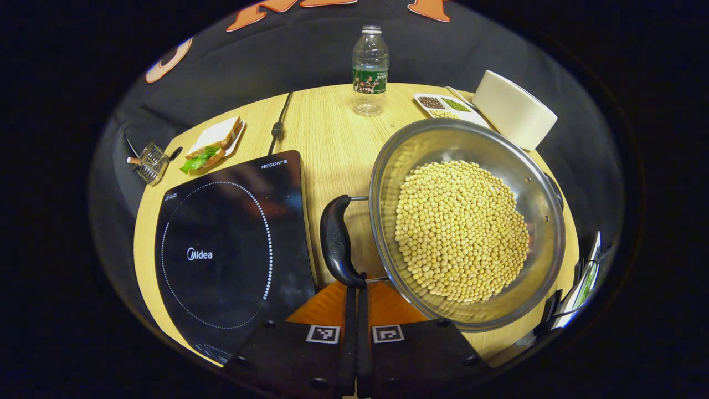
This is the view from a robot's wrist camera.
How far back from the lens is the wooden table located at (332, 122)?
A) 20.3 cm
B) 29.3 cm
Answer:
B
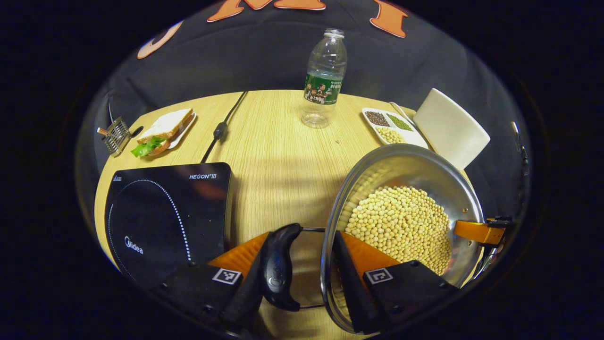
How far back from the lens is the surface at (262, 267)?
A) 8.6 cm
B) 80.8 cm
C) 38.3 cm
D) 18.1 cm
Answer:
A
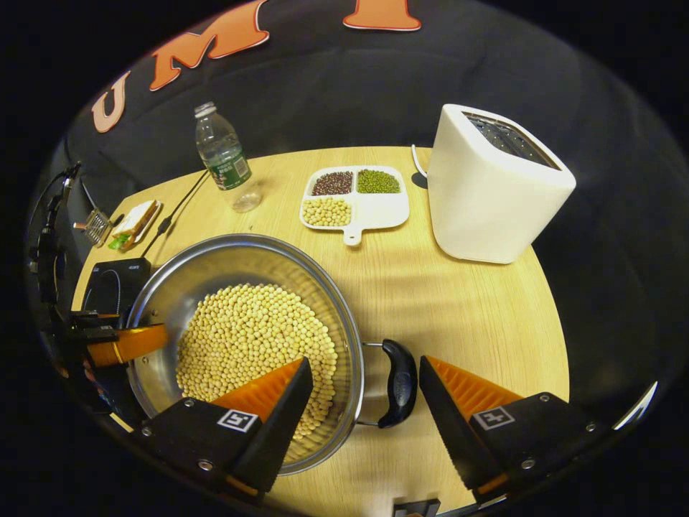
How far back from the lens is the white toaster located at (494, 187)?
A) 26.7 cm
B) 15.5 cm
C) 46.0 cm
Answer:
B
